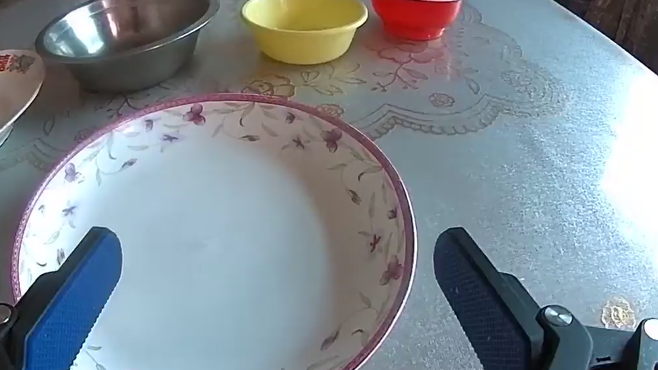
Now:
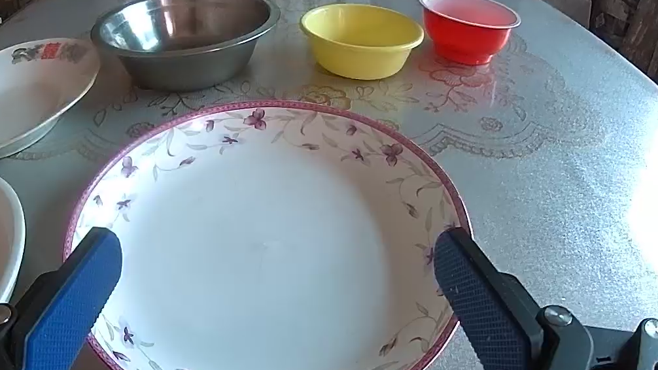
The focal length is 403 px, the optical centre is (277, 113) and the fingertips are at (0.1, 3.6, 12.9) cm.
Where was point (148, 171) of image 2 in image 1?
[91, 176]
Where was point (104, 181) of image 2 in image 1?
[48, 190]
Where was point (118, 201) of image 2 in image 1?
[63, 209]
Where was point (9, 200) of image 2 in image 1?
out of view
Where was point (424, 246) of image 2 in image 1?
[368, 233]
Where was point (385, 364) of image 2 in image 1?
[327, 358]
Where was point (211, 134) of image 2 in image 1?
[151, 133]
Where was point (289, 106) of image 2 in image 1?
[229, 98]
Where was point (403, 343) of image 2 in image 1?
[345, 336]
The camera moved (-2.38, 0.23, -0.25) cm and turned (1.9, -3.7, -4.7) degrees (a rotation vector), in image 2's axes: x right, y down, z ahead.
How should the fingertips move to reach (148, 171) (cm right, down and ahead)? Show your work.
Same point in image 1: (91, 176)
Lens distortion: too large to triangulate
Depth by eye ~ 23.6 cm
Right of the camera ~ -7.9 cm
Down from the camera ~ 3.6 cm
Offset = (right, down, depth) - fingertips = (-7.9, 3.6, 23.6) - (0.1, 3.6, 12.9) = (-8.0, 0.0, 10.7) cm
Would the fingertips close on that exact spot? no
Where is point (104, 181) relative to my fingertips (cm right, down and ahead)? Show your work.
Same point in image 1: (48, 190)
Lens distortion: too large to triangulate
Depth by eye ~ 21.0 cm
Right of the camera ~ -9.7 cm
Down from the camera ~ 3.9 cm
Offset = (right, down, depth) - fingertips = (-9.7, 3.9, 21.0) - (0.1, 3.6, 12.9) = (-9.8, 0.3, 8.1) cm
Would the fingertips close on that exact spot? no
